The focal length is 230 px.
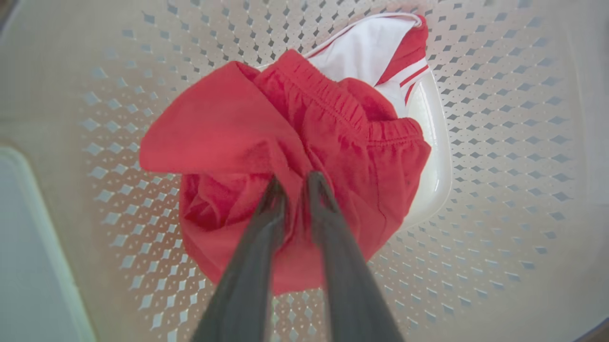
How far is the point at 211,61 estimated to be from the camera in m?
0.17

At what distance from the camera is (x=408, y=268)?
0.682 feet

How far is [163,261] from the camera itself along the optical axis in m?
0.14

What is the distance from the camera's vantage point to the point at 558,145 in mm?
166

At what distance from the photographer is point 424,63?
23.6 centimetres

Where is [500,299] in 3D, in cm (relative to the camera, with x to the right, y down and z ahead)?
(13.5, 9.2, 15.4)

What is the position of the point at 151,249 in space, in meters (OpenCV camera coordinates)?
(-0.090, 0.050, 0.138)

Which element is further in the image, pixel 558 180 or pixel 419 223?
pixel 419 223

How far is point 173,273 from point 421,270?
19.3 centimetres

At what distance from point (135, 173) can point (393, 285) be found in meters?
0.21

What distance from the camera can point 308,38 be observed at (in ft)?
0.62

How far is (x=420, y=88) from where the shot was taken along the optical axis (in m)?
0.25

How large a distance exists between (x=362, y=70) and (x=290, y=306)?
7.79 inches

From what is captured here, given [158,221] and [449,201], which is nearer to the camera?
[158,221]

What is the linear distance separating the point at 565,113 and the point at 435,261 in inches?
5.88

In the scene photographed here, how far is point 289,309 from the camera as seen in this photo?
181mm
